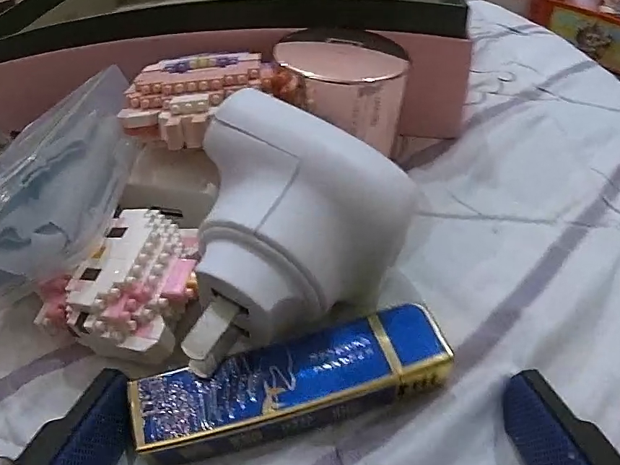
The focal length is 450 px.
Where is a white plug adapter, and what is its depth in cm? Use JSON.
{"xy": [303, 217], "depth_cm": 9.7}
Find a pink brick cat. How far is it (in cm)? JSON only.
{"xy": [130, 289], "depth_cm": 10.4}
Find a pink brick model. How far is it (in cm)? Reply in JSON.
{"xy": [188, 94], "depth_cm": 12.6}
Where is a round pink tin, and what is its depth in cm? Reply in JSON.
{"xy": [347, 87], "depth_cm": 12.6}
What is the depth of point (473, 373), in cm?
10.8
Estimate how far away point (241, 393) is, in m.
0.096
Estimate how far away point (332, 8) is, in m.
0.147
